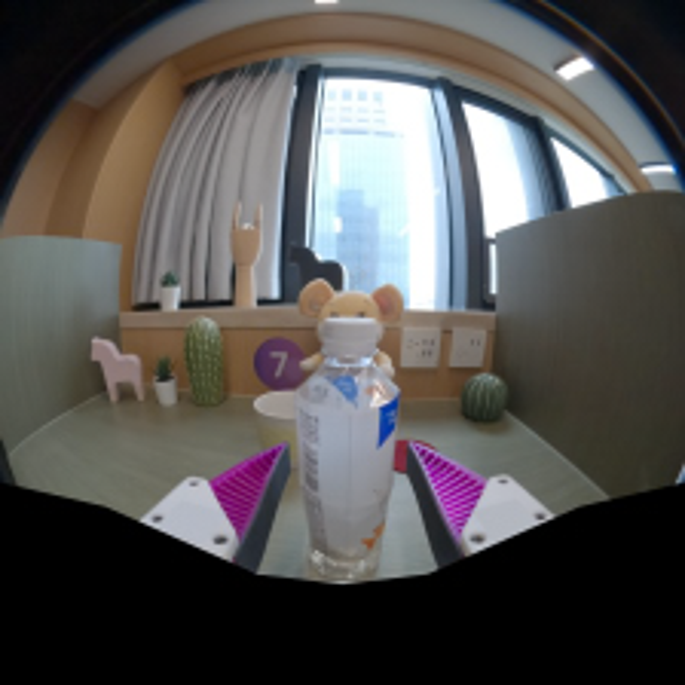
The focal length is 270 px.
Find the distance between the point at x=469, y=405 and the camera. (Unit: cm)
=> 46.7
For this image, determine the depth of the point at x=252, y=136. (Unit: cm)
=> 76.8
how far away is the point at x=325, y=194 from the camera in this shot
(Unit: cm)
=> 107.8
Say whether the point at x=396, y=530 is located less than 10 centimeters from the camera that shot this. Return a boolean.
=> False
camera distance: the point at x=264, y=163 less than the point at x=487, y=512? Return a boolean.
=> False
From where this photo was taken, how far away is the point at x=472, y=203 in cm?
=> 100.5
